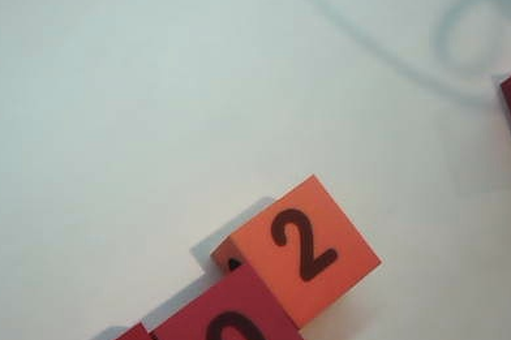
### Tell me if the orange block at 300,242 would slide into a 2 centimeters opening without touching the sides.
No.

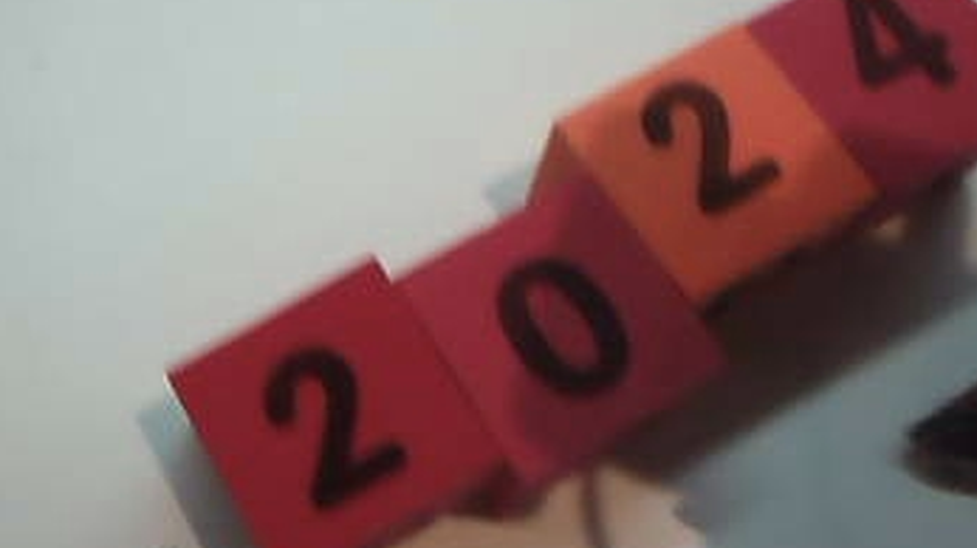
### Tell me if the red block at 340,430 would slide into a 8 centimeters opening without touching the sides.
Yes.

